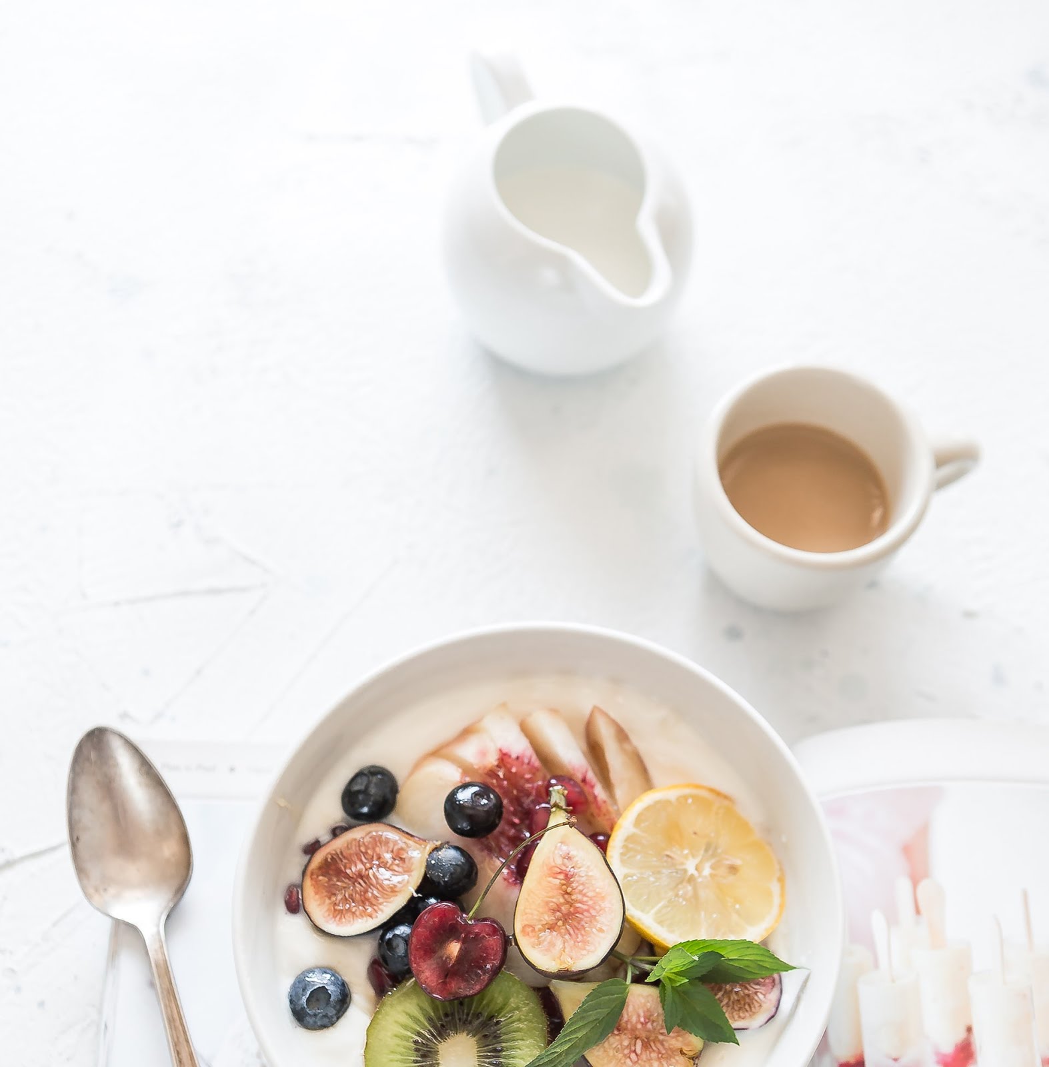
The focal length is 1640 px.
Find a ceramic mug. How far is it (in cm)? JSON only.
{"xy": [847, 421], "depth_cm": 50.8}
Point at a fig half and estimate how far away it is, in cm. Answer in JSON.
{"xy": [567, 901], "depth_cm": 43.5}
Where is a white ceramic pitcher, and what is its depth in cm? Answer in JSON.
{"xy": [563, 231], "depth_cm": 53.8}
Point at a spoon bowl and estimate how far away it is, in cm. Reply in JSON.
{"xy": [126, 831], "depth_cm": 48.8}
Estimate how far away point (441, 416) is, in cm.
54.9
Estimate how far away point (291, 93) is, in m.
0.59
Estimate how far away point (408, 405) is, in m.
0.55
